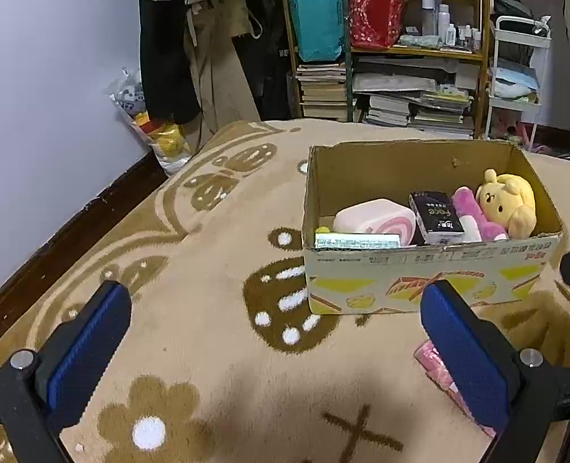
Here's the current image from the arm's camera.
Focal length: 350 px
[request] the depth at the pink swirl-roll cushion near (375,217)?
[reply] ~34.1 cm
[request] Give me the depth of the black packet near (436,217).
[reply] ~34.3 cm
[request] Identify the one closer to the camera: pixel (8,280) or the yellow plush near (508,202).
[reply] the yellow plush near (508,202)
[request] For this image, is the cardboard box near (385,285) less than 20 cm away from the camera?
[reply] no
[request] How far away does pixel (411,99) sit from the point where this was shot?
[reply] ~111.0 cm
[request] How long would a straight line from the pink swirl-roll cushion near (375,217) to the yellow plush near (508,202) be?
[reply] ~14.2 cm
